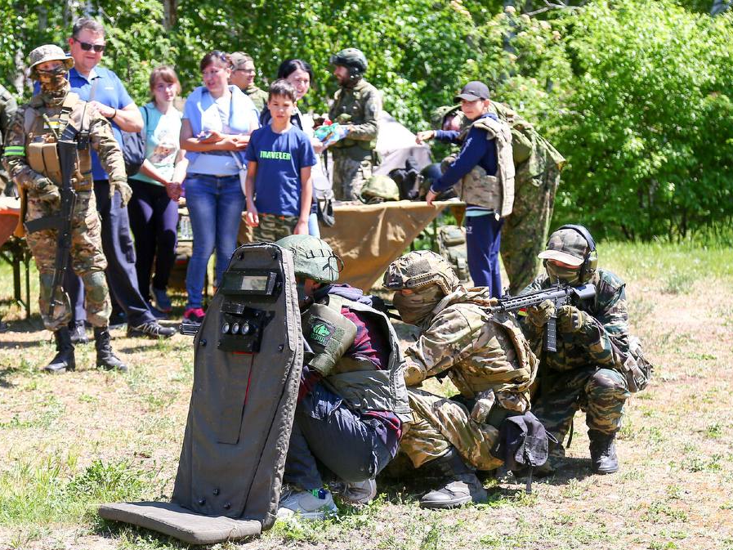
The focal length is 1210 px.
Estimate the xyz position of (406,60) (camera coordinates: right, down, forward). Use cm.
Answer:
(66, -354, 1994)

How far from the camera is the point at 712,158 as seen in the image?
55.7ft

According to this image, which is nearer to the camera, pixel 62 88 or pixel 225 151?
pixel 62 88

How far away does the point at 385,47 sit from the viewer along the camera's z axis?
18.6 meters

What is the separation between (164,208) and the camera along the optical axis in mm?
9978

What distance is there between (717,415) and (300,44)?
1080 centimetres

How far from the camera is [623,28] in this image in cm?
1660

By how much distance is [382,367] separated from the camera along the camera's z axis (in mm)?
5325

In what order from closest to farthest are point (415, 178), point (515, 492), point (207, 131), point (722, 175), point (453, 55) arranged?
point (515, 492), point (207, 131), point (415, 178), point (722, 175), point (453, 55)

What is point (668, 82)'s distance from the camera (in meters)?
16.3

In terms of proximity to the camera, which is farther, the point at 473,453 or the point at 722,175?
the point at 722,175

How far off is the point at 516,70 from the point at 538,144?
35.4 feet

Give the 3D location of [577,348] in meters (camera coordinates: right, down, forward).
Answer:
(1.11, 0.39, 6.36)

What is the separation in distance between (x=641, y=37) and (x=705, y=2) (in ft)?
43.7

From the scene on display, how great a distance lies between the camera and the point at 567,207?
17422 millimetres

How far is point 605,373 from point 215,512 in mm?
2281

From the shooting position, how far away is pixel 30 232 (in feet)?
26.0

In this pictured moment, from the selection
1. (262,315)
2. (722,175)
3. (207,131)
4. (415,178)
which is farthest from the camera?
(722,175)

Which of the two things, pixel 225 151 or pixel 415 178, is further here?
pixel 415 178

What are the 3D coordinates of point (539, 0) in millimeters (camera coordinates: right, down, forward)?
(4394, -6962, 30588)

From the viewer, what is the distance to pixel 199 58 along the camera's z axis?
1683cm

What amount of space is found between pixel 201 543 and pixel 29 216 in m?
3.77

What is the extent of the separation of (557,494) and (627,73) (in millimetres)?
11399
